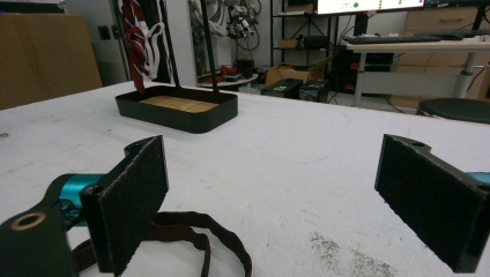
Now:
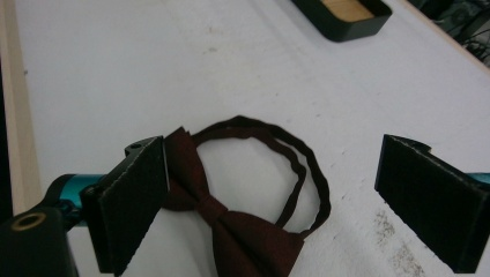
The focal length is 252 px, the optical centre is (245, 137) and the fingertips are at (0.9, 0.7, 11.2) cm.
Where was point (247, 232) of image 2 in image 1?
out of view
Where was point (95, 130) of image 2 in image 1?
out of view
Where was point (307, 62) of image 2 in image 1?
[184, 155]
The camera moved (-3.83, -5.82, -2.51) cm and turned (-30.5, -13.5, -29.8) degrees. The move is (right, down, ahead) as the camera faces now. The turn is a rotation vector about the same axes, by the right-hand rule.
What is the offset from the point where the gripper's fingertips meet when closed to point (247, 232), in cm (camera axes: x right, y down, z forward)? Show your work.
Same point in image 1: out of view, so can't triangulate
Depth ≈ 15.5 cm
Right of the camera = (x - centre x) * depth / focal length = (247 - 245) * 15.5 / 252 = 0.1 cm
Down from the camera = (y - centre y) * depth / focal length = (232 - 137) * 15.5 / 252 = 5.8 cm
Offset = (right, down, depth) - fingertips = (0.1, 5.8, 15.5) - (0.9, 0.7, 11.2) = (-0.8, 5.1, 4.3) cm
Between the fingers? no
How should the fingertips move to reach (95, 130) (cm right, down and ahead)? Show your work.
Same point in image 1: out of view, so can't triangulate
Depth ≈ 19.3 cm
Right of the camera = (x - centre x) * depth / focal length = (95 - 245) * 19.3 / 252 = -11.5 cm
Down from the camera = (y - centre y) * depth / focal length = (130 - 137) * 19.3 / 252 = -0.5 cm
Offset = (right, down, depth) - fingertips = (-11.5, -0.5, 19.3) - (0.9, 0.7, 11.2) = (-12.4, -1.2, 8.1) cm
Between the fingers? no
